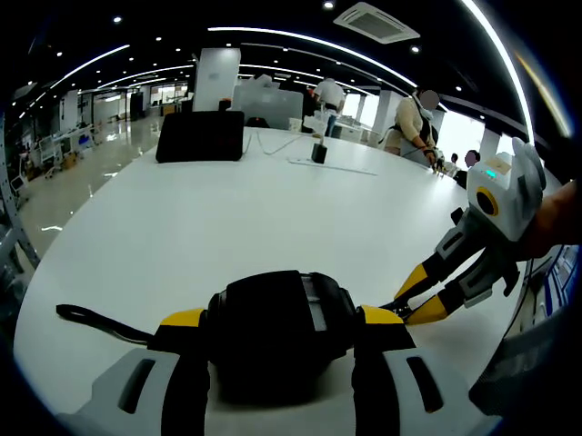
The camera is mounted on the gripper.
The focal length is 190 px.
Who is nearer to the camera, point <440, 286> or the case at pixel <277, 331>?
The case at pixel <277, 331> sits closer.
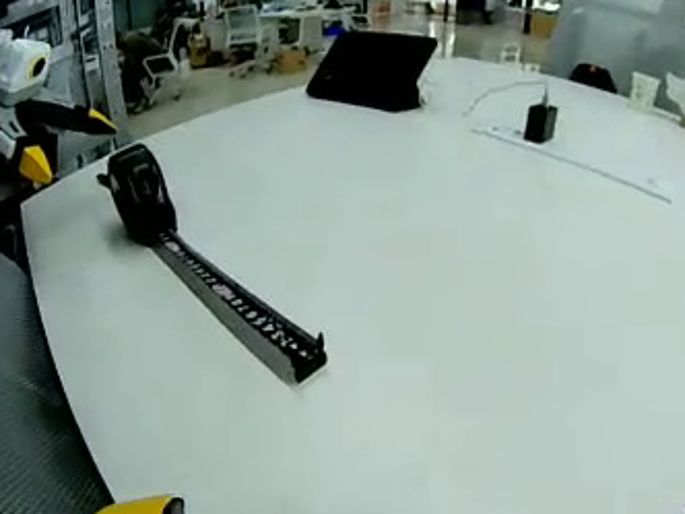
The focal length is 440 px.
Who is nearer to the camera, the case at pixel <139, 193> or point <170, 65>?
The case at pixel <139, 193> sits closer.
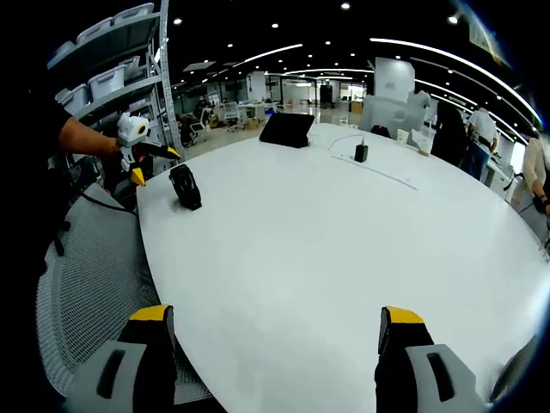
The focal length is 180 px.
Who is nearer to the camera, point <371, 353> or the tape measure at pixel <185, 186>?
Point <371, 353> sits closer.
